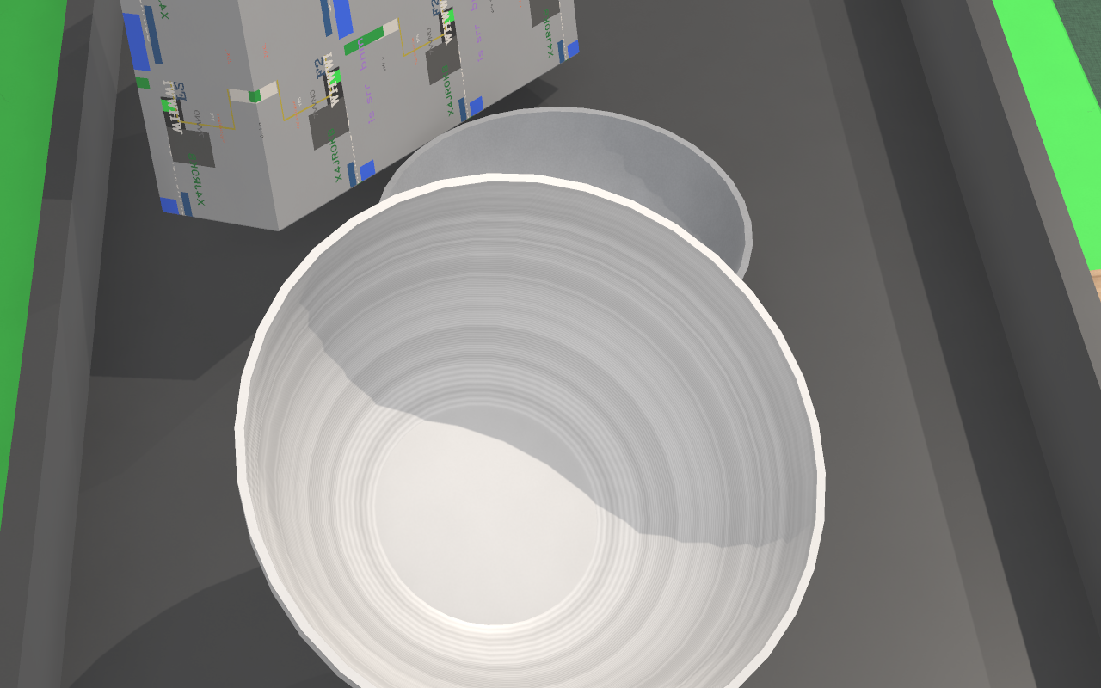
Q1. Range to the spot at (33, 125)? Tell me briefly.
A1. 101.2 centimetres from the camera.

Q2. Tell me the distance from the viewpoint to the spot at (316, 402). Tell me briefly.
A2. About 76.5 centimetres.

Q3. How far does the camera sit from the spot at (359, 181)? Answer in a sentence.
A3. The camera is 90.3 centimetres from the spot at (359, 181).

Q4. How far is the bowl at (527, 447) from me, looking through this camera? Tell me briefly.
A4. Roughly 80.1 centimetres.

